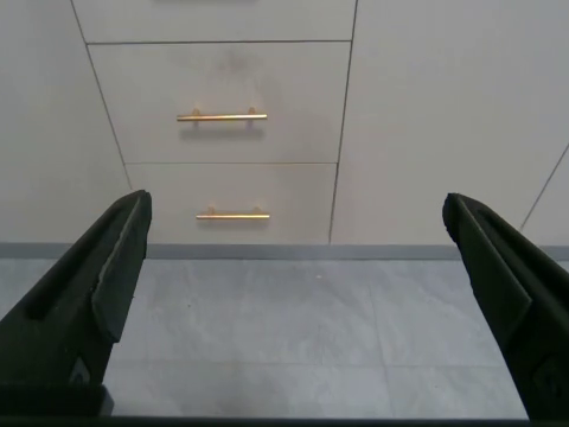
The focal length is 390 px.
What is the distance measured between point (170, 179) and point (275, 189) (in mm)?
229

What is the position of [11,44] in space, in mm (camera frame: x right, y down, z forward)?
(-446, -276, 609)

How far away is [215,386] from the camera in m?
0.77

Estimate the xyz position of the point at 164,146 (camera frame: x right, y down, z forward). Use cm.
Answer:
(-24.1, -13.4, 76.3)

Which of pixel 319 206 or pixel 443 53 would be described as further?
pixel 319 206

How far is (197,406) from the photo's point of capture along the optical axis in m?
0.74

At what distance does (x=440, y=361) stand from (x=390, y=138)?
0.46 meters

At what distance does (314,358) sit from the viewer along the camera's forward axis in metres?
0.80

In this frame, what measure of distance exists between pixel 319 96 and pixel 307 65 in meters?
0.06

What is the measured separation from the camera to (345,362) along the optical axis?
798 millimetres

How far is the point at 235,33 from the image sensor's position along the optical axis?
24.20 inches

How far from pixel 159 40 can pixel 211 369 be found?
62.7cm

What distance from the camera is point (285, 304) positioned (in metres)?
0.88

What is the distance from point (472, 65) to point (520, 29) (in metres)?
0.08

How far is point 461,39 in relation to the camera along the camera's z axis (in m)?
0.65

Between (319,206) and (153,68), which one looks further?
(319,206)

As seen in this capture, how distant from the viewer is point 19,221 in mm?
917

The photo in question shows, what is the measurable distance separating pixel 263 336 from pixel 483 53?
680 mm

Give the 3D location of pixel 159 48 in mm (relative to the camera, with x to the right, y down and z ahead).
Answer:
(-205, -271, 622)

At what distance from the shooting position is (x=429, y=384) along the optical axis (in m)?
0.77

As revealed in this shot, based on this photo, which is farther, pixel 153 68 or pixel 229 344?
pixel 229 344
